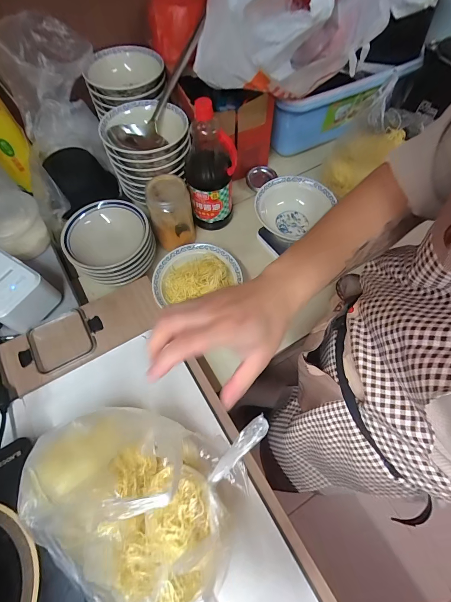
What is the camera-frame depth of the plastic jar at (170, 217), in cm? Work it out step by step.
Edge pixels: (161, 175), (178, 247)
Physical size parallel to the image plane ≈ 17.2 cm
Size in pixels = √((178 − 161)² + (247 − 175)²) = 74 px
Focal length ≈ 290 px
Depth = focal length × physical size / size in pixels = 290 × 17.2 / 74 = 67.4 cm
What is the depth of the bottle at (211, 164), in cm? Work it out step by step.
Edge pixels: (210, 99), (198, 226)
Physical size parallel to the image plane ≈ 28.2 cm
Size in pixels = √((210 − 198)² + (226 − 99)²) = 128 px
Depth = focal length × physical size / size in pixels = 290 × 28.2 / 128 = 63.9 cm
